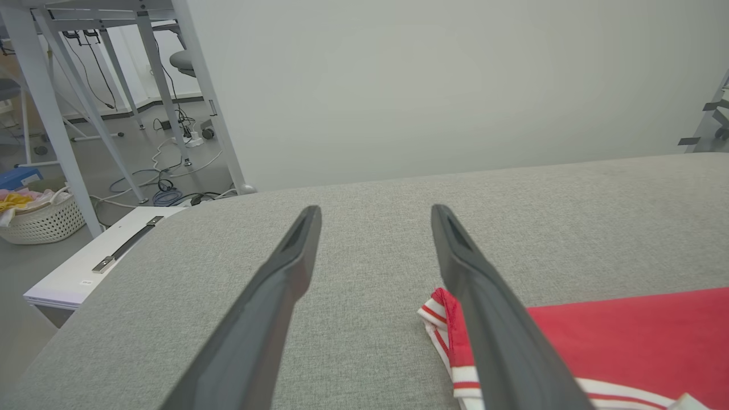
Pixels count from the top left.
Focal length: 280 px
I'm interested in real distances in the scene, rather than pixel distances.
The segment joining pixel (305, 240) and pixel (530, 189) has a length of thirty-eight centimetres.
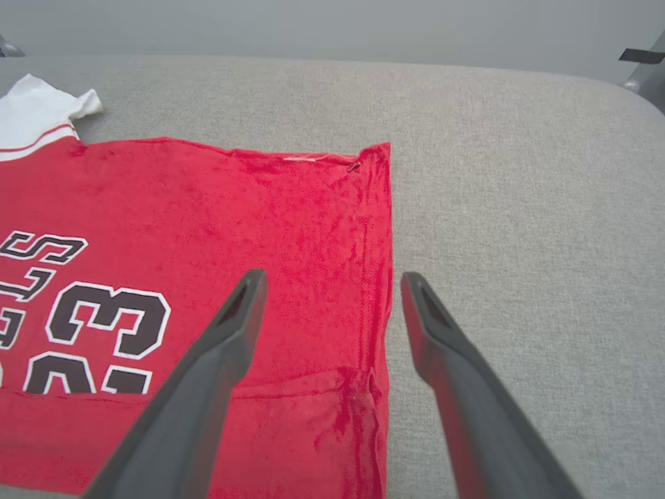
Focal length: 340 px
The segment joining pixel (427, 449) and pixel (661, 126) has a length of forty centimetres.
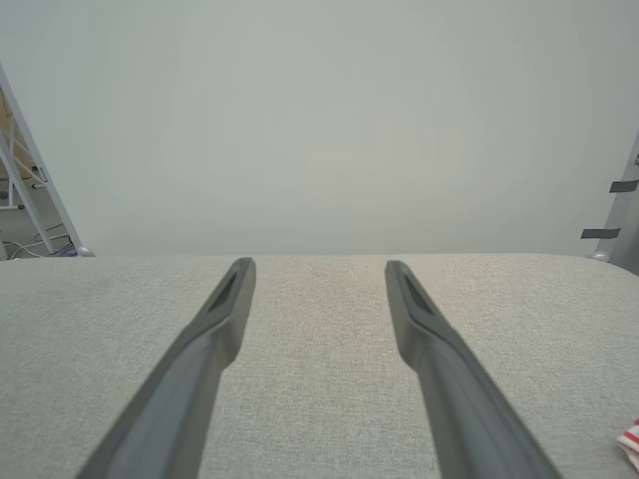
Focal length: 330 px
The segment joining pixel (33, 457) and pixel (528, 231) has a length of seventy-six centimetres.
